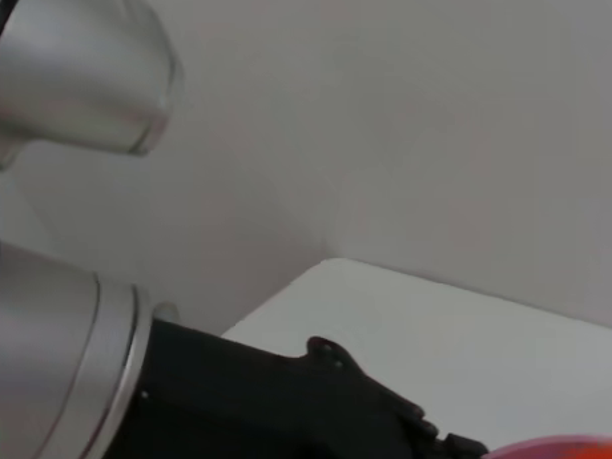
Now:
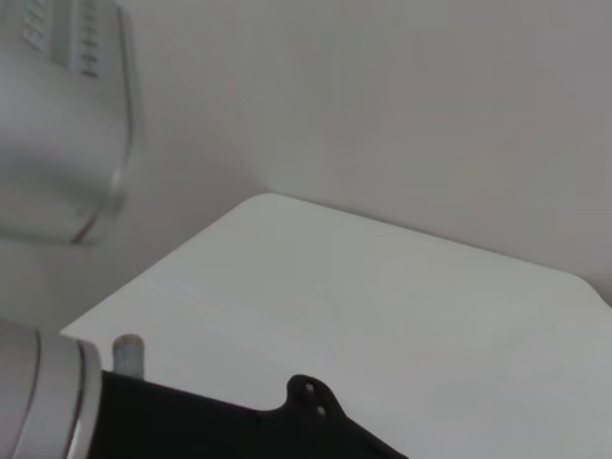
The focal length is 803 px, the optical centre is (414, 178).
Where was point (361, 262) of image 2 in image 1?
[432, 328]
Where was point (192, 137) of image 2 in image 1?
[264, 204]
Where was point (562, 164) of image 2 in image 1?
out of view
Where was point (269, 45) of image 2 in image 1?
[342, 116]
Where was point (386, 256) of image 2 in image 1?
[457, 321]
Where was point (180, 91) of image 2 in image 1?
[254, 160]
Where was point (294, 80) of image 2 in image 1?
[366, 149]
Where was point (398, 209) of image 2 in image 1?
[468, 274]
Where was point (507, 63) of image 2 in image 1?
[580, 130]
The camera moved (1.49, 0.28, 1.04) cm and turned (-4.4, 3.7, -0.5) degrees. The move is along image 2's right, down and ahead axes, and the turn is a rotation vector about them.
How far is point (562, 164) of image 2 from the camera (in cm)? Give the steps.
In image 1: out of view, so can't triangulate
Depth: about 53.0 cm
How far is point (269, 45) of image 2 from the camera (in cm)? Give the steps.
In image 1: (342, 116)
Lens distortion: small
Without the rotation = (342, 116) rotated by (4.4, -3.7, 0.5) degrees = (289, 52)
Parallax in x = 289 - 269 = 20 px
Pixels from centre = 289 - 414 = -125 px
Depth = (focal length * move right - pixels from centre * move ahead) / parallax = (803 * 1.49 - (-125) * 1.04) / 20 = (1196.47 - (-130)) / 20 = 1326.47 / 20 = 66.3 cm
